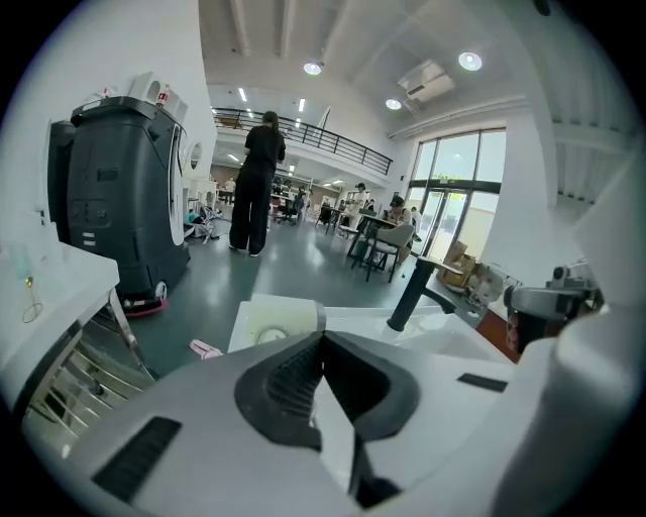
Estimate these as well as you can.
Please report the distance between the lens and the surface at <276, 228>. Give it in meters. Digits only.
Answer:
3.3
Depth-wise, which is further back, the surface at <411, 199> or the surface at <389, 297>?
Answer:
surface at <411, 199>
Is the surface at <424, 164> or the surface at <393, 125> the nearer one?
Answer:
surface at <424, 164>
